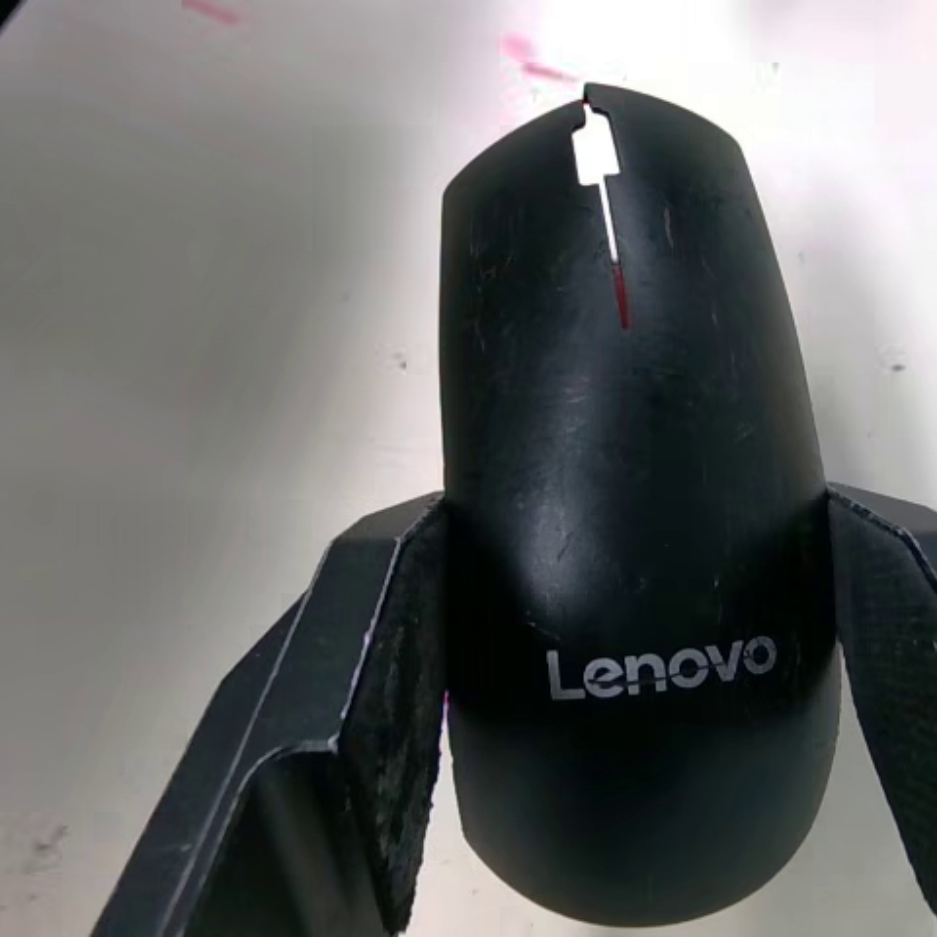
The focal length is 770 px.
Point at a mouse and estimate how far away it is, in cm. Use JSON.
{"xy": [643, 658], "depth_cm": 7.9}
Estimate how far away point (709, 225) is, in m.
0.100
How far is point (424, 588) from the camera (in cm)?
8.1
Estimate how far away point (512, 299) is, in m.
0.096
